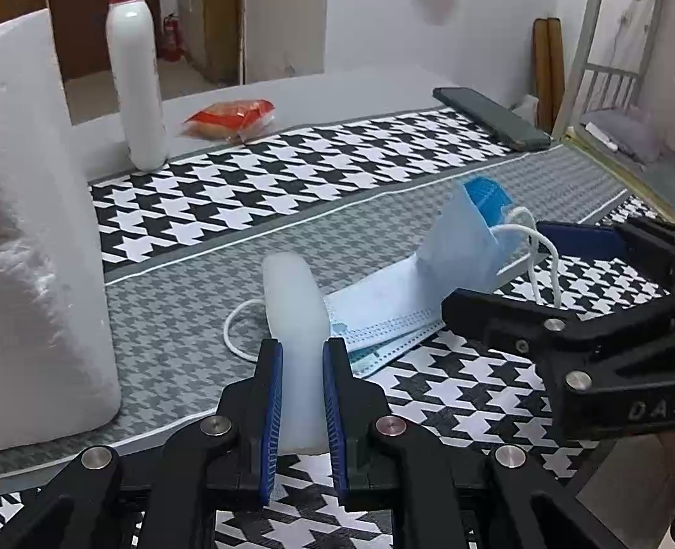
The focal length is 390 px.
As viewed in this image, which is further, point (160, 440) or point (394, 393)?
point (394, 393)

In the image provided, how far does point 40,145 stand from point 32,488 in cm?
15.4

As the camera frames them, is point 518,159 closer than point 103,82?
Yes

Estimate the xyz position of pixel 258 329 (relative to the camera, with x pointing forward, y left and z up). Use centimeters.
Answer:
(20.3, 4.1, -2.9)

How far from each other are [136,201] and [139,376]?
155mm

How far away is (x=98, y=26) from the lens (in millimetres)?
2462

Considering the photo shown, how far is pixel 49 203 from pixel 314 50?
1419mm

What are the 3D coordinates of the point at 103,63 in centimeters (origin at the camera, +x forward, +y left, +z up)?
(272.5, 212.4, 192.1)

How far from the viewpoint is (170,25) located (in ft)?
8.970

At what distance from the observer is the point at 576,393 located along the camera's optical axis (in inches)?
3.28

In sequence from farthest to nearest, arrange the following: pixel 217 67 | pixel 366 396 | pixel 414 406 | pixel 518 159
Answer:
pixel 217 67, pixel 518 159, pixel 414 406, pixel 366 396

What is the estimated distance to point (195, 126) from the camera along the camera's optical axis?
0.344 meters

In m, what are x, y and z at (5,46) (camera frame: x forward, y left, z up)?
(0.074, 0.104, 0.072)

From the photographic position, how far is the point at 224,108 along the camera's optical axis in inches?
13.55

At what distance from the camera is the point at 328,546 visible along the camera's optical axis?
0.131 m

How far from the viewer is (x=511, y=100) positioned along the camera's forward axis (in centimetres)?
196.0

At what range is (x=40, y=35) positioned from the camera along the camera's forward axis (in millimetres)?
120

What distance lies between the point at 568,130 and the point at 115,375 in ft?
5.149

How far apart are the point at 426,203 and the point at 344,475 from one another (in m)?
0.254

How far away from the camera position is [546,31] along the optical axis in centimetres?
168.4

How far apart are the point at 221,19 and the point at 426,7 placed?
5.288ft

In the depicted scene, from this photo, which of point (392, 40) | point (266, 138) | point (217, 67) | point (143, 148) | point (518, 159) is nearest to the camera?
point (143, 148)

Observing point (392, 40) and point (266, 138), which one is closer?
point (266, 138)
